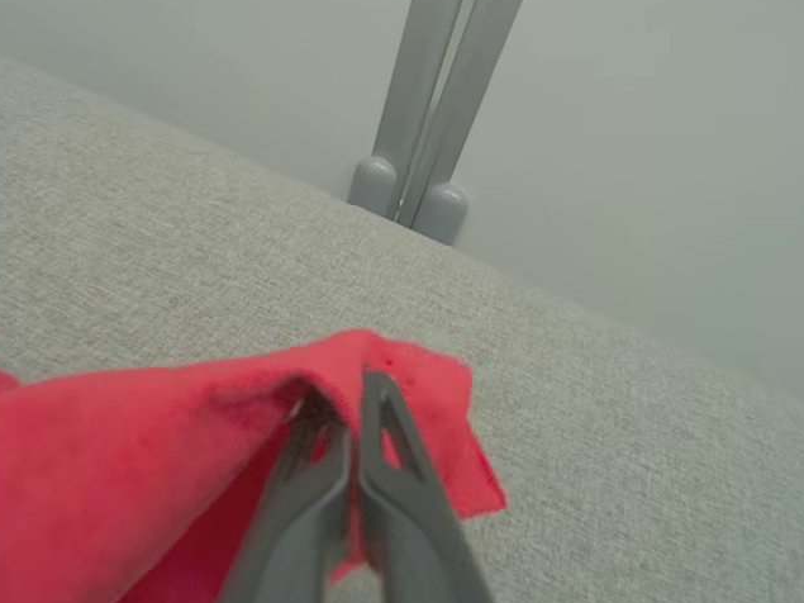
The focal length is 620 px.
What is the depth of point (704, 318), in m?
0.54
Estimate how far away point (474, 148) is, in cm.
52.5
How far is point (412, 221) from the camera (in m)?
0.59
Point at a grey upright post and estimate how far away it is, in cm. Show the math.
Pixel: (433, 47)
Edges: (402, 30), (498, 60)
Size in pixels = √((498 - 402)² + (60 - 30)²) = 101 px
Physical size ≈ 7.8 cm
Depth = focal length · physical size / size in pixels = 620 · 7.8 / 101 = 47.9 cm
